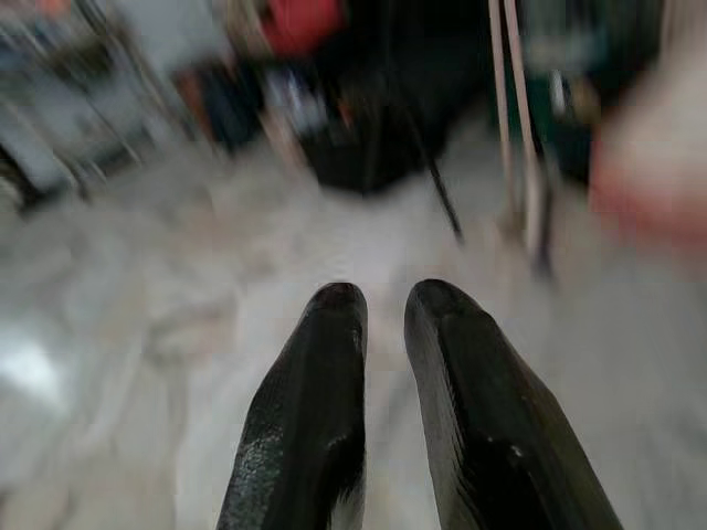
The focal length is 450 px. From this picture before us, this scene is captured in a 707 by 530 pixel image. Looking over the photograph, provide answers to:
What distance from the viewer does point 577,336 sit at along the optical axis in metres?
0.938

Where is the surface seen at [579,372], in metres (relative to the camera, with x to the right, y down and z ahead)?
(0.444, 0.216, 0.896)

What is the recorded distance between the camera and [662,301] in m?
0.940

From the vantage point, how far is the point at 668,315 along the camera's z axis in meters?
0.920

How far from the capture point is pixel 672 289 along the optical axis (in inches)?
37.52

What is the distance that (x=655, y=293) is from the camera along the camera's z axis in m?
0.958

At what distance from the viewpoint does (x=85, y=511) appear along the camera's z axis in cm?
95.5

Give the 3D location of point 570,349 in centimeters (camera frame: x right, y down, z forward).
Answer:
(44.0, 17.5, 92.4)

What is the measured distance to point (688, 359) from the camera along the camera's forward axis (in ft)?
2.856

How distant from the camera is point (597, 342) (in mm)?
920

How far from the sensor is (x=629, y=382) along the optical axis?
0.872m

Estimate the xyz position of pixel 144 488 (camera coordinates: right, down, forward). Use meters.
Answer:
(-0.458, 0.482, 0.962)
